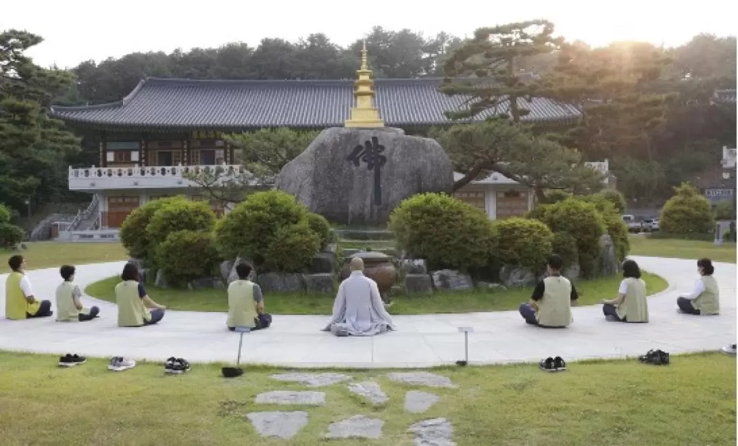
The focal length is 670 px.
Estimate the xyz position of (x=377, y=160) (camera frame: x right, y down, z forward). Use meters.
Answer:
(0.19, -1.41, 15.17)

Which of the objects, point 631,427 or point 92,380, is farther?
point 92,380

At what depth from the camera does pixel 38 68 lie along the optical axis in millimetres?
18922

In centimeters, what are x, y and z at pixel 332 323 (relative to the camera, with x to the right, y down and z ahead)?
(-48, 132, 882)

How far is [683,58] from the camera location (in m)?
64.8

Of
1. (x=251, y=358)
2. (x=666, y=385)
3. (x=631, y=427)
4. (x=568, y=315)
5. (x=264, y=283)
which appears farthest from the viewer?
(x=264, y=283)

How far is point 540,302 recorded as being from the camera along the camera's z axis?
30.2 ft

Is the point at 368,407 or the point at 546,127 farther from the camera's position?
the point at 546,127

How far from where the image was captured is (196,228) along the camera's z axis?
555 inches

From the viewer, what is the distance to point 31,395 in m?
5.73

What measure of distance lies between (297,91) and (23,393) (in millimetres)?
42647

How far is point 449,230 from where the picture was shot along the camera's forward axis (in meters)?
11.9

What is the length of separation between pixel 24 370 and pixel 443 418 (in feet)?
14.2

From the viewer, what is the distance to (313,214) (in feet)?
42.1

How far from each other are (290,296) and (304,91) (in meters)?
37.0

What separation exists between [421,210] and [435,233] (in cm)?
52

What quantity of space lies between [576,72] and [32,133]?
26.3m

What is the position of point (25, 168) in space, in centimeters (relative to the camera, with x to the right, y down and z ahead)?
(-2364, -376, 4609)

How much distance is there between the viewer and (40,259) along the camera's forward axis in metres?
23.1

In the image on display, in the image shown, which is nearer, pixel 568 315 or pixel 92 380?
pixel 92 380

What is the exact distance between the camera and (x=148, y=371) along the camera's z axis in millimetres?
6676

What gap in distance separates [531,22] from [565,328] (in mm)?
25142

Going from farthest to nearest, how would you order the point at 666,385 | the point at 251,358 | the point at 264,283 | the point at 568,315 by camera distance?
the point at 264,283 → the point at 568,315 → the point at 251,358 → the point at 666,385
